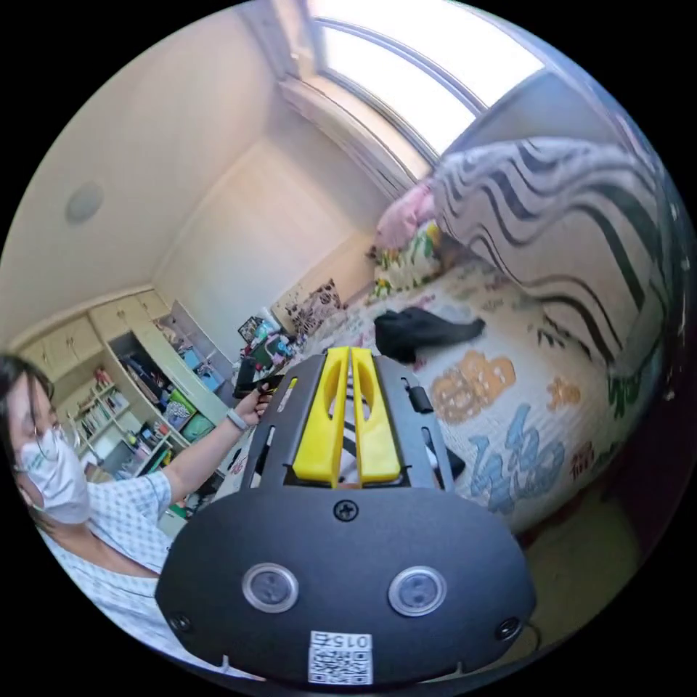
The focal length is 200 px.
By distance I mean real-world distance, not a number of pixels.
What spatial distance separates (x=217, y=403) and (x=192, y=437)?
2.023 ft

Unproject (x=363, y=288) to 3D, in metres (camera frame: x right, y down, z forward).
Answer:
(0.160, -0.692, 2.187)

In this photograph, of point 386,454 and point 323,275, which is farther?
point 323,275

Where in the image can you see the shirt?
(350, 435)

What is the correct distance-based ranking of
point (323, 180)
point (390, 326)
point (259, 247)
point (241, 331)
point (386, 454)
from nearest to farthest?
point (386, 454), point (390, 326), point (323, 180), point (259, 247), point (241, 331)

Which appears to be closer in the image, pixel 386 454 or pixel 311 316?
pixel 386 454

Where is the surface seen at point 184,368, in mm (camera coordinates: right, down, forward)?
(-2275, 241, 2268)

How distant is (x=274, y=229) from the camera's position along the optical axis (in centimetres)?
195.6

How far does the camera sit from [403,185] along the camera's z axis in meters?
1.388

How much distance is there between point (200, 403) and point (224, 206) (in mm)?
2500

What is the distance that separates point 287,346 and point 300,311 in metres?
0.435

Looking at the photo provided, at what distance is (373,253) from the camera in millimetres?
2036

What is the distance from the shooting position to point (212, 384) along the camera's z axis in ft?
8.758

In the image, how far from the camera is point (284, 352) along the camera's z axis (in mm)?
2231

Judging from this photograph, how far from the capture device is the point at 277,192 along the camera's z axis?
69.60 inches

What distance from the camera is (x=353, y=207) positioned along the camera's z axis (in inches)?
72.48

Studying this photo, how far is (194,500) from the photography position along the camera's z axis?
5.694ft

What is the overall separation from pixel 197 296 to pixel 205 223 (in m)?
0.991
